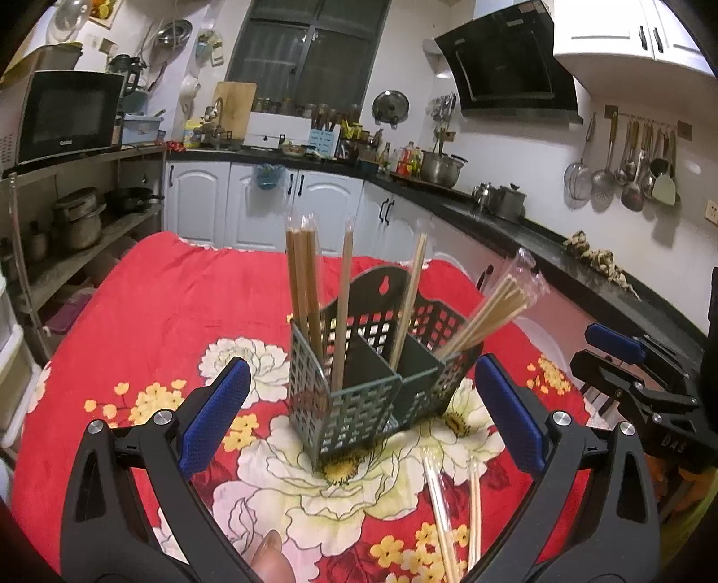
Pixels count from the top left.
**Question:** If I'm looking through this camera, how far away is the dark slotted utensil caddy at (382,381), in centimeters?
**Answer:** 19.1

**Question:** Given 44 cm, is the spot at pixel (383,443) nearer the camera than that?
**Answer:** Yes

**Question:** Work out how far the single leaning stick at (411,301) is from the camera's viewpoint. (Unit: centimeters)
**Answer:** 26.0

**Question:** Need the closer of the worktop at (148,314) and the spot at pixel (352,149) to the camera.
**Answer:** worktop at (148,314)

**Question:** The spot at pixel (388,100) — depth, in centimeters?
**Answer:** 183.7

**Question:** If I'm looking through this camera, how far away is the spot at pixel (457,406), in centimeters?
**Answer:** 30.8

